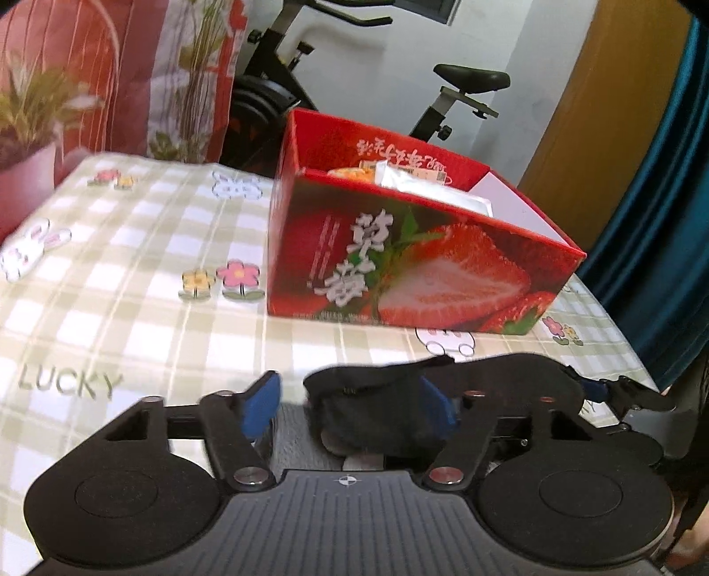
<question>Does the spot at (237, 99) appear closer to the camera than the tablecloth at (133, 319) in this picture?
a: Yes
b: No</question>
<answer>b</answer>
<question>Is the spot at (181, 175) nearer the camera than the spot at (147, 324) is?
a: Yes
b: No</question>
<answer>b</answer>
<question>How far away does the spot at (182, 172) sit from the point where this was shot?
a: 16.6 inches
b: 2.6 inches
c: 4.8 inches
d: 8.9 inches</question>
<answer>a</answer>
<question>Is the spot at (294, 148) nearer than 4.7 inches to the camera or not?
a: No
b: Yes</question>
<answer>a</answer>
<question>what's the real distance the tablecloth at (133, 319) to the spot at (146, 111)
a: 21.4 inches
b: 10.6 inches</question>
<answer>a</answer>
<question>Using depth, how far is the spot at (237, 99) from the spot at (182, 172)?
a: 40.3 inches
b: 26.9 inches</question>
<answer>b</answer>
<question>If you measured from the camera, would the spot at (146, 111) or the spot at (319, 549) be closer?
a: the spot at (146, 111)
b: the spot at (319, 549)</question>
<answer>b</answer>
